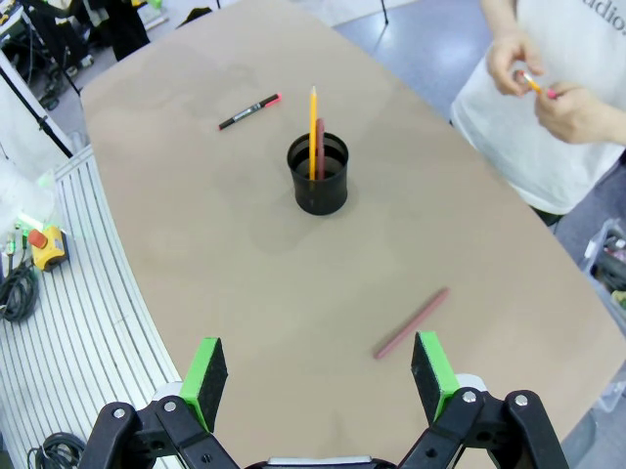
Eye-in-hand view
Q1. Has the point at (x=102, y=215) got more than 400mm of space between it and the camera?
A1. yep

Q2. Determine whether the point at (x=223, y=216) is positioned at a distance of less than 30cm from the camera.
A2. nope

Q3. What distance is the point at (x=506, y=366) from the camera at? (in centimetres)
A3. approximately 42.6cm

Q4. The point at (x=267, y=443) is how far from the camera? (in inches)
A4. approximately 16.3in

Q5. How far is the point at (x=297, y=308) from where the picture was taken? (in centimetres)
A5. approximately 48.4cm

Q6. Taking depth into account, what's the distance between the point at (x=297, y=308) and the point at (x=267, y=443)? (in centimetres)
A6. approximately 19.1cm

